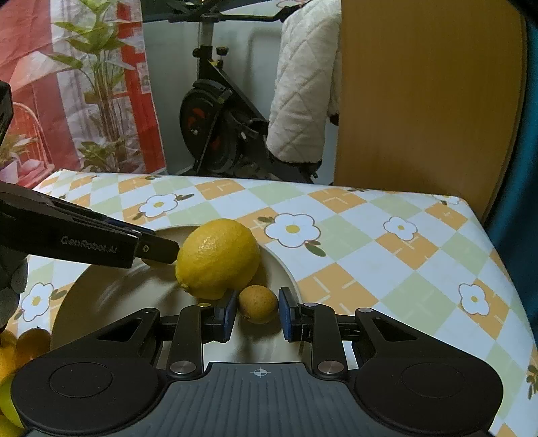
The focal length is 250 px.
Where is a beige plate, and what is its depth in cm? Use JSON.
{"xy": [105, 294], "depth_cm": 19.3}
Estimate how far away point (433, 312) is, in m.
0.165
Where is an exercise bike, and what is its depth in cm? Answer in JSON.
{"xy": [206, 105], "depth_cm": 105.5}
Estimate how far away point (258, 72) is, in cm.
111.3
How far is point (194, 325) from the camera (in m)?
0.081
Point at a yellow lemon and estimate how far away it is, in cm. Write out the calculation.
Position in the image: (219, 257)
Edges: (176, 276), (257, 242)
Size in the image = sqrt((257 - 176)^2 + (276 - 242)^2) = 88 px
Real size ≈ 6.2 cm
Distance = focal length * real size / size in the image = 250 * 6.2 / 88 = 17.6 cm
